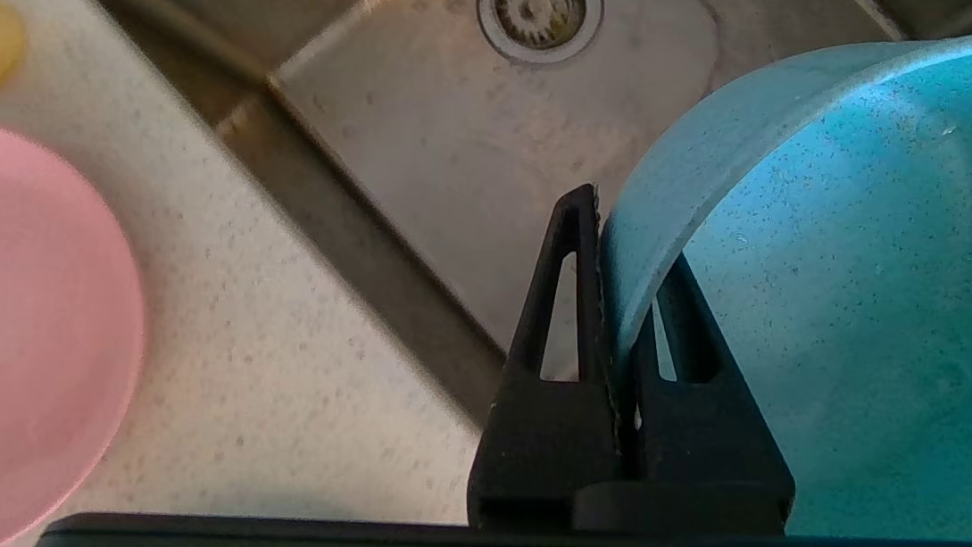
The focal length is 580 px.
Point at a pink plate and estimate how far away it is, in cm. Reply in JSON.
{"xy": [58, 298], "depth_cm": 26.8}
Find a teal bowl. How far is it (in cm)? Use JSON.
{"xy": [876, 191], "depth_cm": 14.2}
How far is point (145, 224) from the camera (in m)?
0.280
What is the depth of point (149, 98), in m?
0.288
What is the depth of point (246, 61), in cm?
45.7
